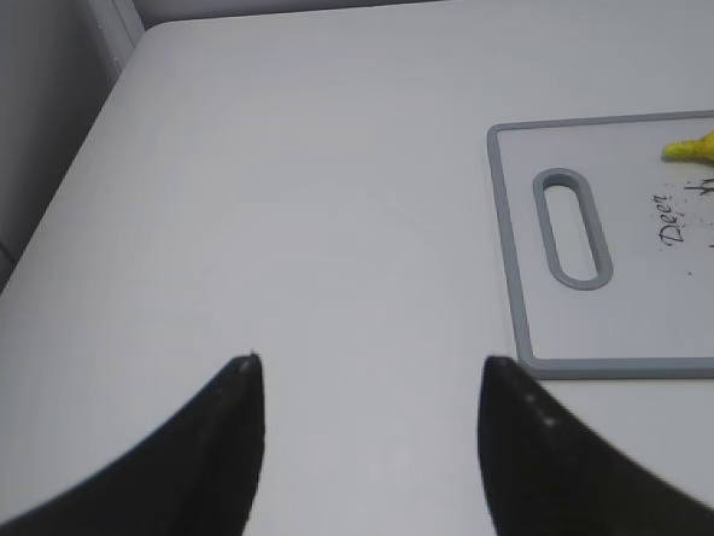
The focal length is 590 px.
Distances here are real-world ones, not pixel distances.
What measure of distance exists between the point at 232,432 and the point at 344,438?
0.841 feet

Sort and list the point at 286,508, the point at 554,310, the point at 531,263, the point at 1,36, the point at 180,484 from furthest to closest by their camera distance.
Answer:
the point at 1,36
the point at 531,263
the point at 554,310
the point at 286,508
the point at 180,484

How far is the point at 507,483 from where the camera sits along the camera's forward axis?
0.335 ft

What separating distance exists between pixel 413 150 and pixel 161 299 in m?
0.230

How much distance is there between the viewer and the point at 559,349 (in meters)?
0.358

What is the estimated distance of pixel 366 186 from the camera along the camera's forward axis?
0.467 metres

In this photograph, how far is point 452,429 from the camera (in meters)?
0.339

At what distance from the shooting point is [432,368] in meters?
0.363

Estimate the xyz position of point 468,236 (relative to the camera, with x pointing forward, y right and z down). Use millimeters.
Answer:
(423, 80, -23)

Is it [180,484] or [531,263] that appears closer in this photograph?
[180,484]

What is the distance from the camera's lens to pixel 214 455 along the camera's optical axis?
89mm

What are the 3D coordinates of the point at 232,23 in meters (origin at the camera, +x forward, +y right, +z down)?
(0.649, -0.138, -0.271)

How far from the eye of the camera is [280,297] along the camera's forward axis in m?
0.410

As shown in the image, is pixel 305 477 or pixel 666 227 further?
pixel 666 227

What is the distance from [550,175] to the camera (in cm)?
44.3

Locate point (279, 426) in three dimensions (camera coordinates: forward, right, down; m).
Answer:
(0.352, -0.046, 0.093)

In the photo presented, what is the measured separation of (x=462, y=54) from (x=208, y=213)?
28.7 cm

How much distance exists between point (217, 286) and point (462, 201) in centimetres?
19.1

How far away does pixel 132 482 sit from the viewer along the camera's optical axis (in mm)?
76

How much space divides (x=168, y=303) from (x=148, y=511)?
14.37 inches

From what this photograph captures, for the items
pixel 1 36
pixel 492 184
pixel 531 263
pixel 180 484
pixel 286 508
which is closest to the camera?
pixel 180 484

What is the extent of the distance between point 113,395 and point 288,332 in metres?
0.114
